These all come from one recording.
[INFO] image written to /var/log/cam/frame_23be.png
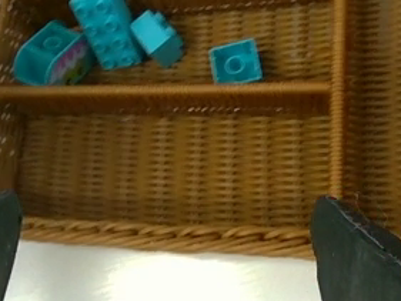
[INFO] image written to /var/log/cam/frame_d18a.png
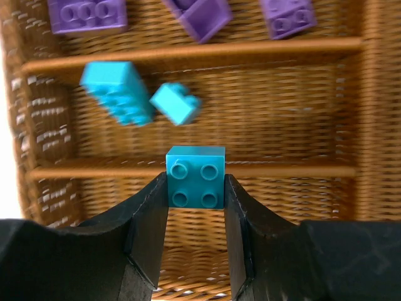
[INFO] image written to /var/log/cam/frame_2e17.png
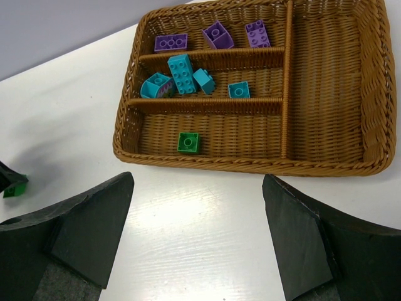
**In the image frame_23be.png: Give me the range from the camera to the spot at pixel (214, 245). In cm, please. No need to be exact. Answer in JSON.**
{"result_cm": 34}

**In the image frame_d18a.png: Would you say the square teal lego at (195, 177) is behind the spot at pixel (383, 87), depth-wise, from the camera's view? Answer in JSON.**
{"result": false}

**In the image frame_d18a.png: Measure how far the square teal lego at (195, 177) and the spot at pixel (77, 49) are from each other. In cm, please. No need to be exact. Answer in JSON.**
{"result_cm": 20}

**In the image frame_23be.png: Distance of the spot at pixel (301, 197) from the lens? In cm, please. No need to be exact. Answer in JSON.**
{"result_cm": 38}

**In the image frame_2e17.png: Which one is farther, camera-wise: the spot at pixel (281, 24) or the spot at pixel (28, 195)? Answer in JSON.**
{"result": "spot at pixel (28, 195)"}

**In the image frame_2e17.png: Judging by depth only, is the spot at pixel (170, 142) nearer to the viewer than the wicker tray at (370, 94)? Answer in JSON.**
{"result": false}

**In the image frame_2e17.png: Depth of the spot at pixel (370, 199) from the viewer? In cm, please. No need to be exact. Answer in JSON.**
{"result_cm": 33}

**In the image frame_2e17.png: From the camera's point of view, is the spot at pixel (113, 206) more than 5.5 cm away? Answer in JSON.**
{"result": true}

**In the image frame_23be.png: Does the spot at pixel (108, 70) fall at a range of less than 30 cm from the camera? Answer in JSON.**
{"result": false}

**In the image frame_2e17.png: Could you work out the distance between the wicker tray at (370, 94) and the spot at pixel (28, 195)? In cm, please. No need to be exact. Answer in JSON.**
{"result_cm": 64}

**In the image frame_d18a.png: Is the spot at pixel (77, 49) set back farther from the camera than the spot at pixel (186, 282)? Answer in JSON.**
{"result": true}

